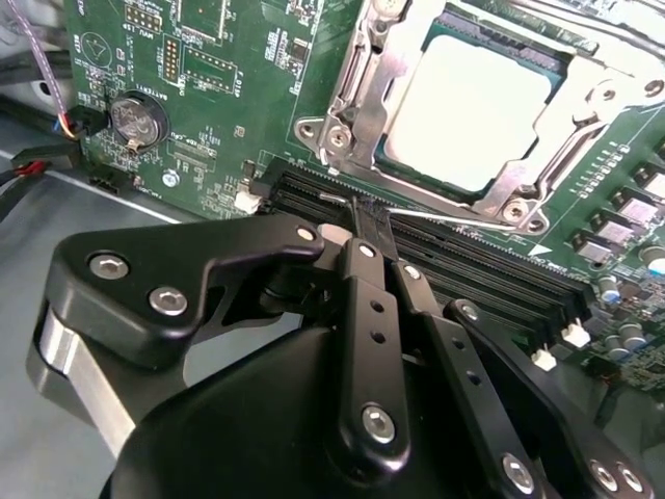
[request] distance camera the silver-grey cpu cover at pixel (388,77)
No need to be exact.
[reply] 5 in
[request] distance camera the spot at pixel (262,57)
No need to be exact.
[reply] 6 in
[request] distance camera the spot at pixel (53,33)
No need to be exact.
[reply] 7 in
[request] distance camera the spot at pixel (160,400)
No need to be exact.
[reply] 3 in
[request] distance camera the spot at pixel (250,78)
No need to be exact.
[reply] 6 in
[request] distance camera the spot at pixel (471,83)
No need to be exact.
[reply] 5 in
